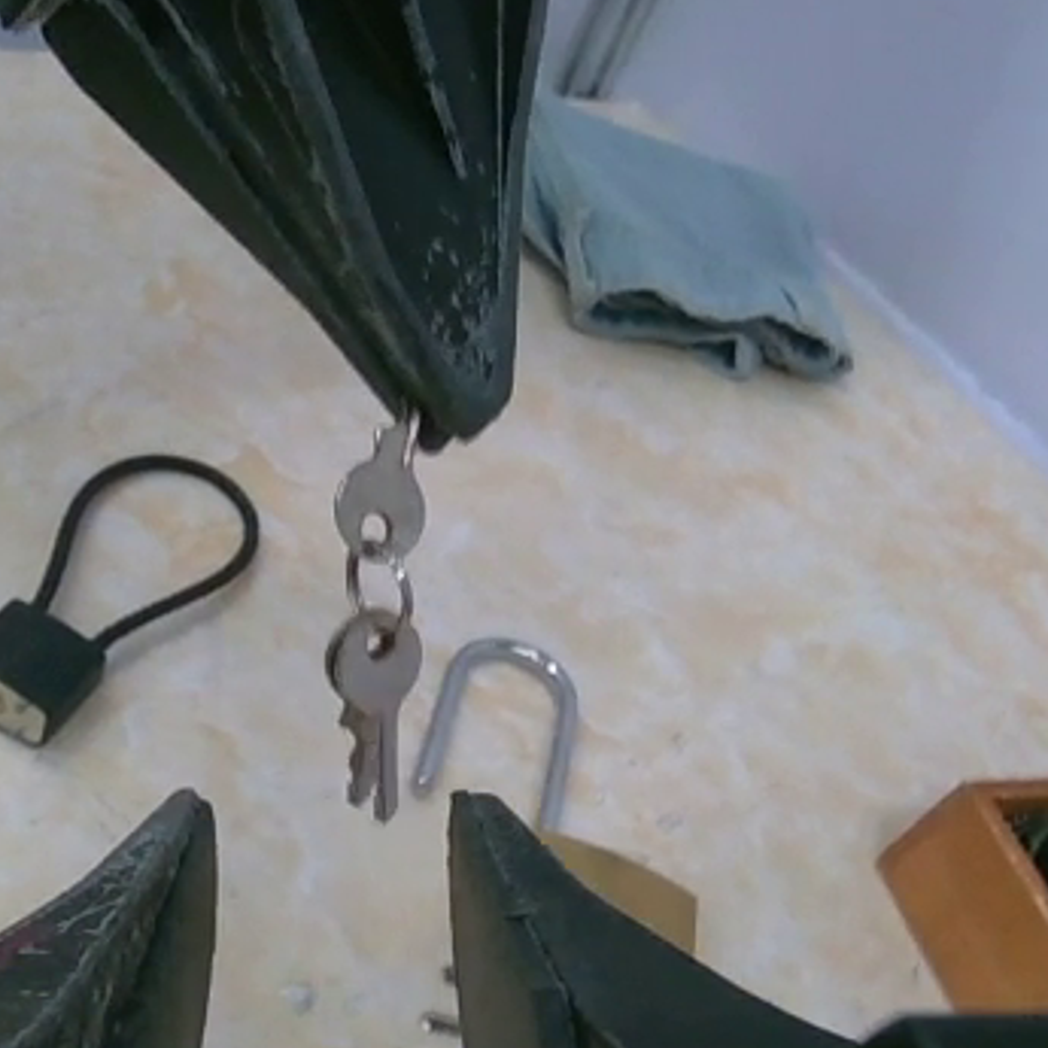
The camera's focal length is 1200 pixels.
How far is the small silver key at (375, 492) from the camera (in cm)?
17.6
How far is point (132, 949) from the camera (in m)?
0.10
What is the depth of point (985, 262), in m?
0.67
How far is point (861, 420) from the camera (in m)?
0.62
